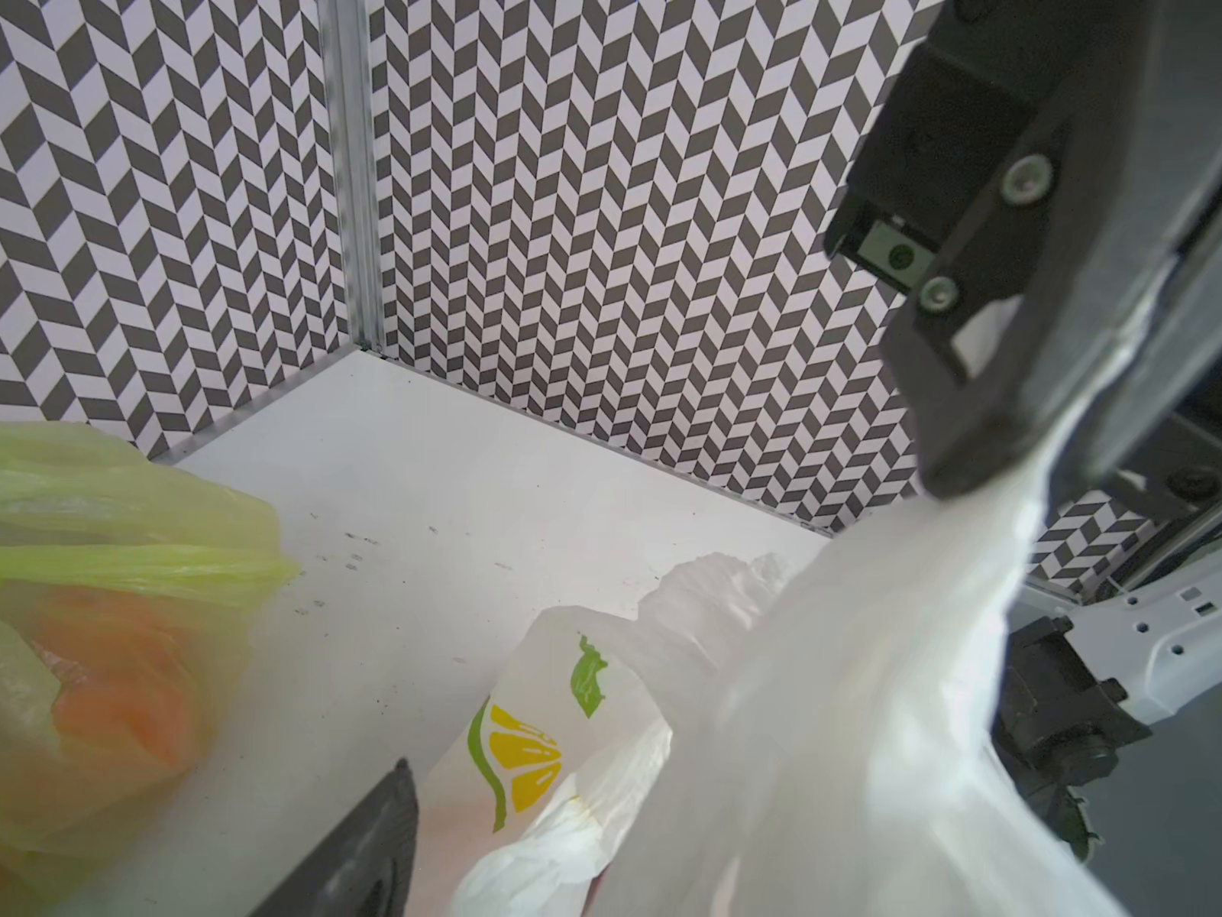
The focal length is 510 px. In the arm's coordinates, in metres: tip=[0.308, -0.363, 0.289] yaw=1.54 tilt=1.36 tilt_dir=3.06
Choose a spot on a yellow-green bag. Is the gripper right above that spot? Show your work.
Yellow-green bag: pixel (42, 581)
Where the gripper would land: below the image
Offset right in the image ≈ -0.221 m
Offset up in the image ≈ 0.109 m
Image right, in the arm's axes = (cos(yaw), sin(yaw)) = (cos(1.54), sin(1.54)) = (0.031, 1.000)
Image up, in the arm's axes = (-sin(yaw), cos(yaw)) = (-1.000, 0.031)
Move = offset right × image right + offset up × image up = -0.221 × (0.031, 1.000) + 0.109 × (-1.000, 0.031) = (-0.116, -0.218) m
Goal = tip + move = (0.308, -0.363) + (-0.116, -0.218) = (0.192, -0.581) m
Distance to move = √((-0.116)² + (-0.218)²) = 0.247 m
Lined up (within 0.02 m)? 0.247 ≥ 0.02, so no
